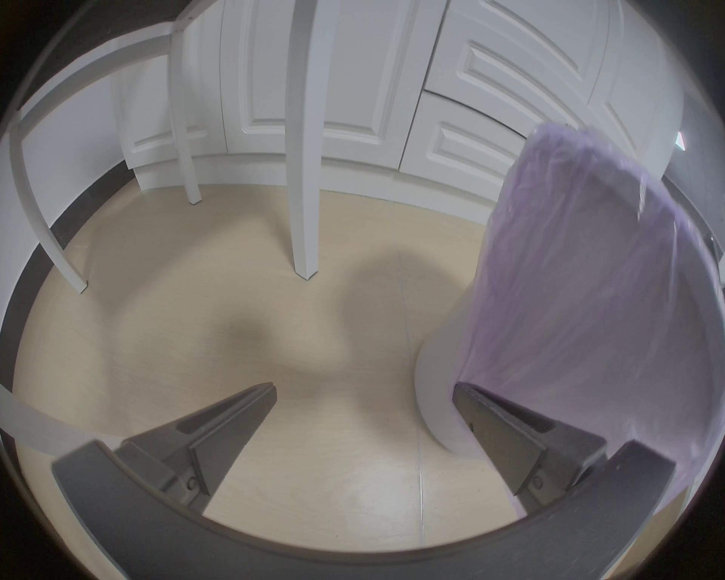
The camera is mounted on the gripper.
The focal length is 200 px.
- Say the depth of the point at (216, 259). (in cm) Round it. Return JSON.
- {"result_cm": 27}
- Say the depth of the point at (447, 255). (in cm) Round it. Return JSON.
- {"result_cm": 38}
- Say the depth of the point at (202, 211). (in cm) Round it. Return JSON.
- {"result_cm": 34}
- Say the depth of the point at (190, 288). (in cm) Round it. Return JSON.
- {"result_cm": 23}
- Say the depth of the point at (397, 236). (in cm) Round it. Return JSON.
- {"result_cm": 38}
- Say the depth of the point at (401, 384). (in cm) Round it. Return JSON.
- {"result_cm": 21}
